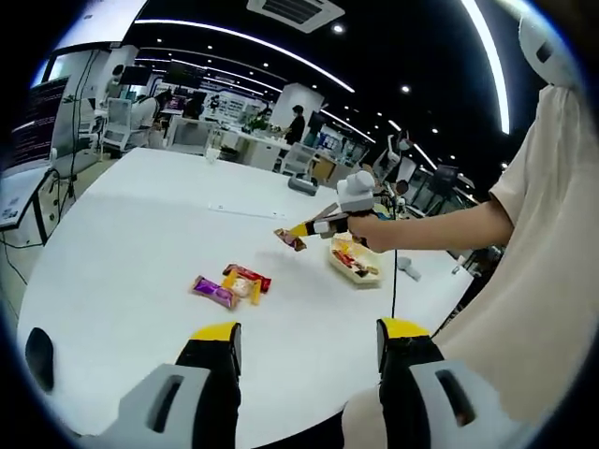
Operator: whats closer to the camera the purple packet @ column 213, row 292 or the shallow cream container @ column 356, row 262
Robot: purple packet
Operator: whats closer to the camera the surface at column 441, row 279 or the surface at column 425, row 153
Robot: surface at column 441, row 279
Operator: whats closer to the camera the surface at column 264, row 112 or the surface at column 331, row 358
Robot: surface at column 331, row 358
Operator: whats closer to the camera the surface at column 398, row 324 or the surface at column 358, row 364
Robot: surface at column 398, row 324
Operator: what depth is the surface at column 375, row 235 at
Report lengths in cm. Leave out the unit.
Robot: 35.1
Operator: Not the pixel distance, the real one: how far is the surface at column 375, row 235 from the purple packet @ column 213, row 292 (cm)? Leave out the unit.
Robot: 30.4
